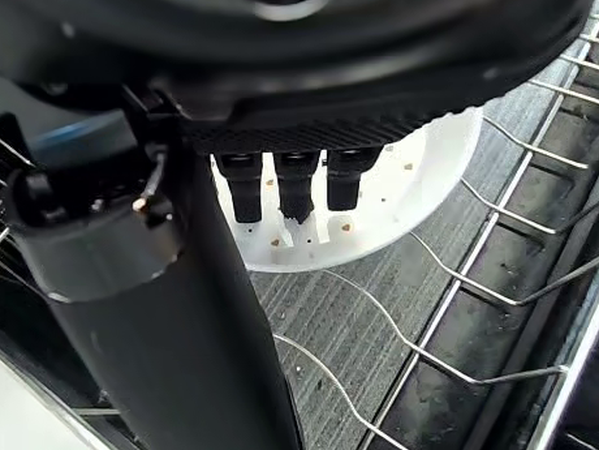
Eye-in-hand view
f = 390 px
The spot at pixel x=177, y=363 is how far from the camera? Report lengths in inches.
2.8 inches

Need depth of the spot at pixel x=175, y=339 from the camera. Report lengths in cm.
6.9 centimeters

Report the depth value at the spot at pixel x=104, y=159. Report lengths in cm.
6.0 centimeters

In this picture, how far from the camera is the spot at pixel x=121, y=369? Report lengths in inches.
2.7 inches

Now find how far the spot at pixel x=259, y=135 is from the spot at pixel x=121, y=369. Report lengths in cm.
5.0 centimeters

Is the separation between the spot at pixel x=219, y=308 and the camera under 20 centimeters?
yes

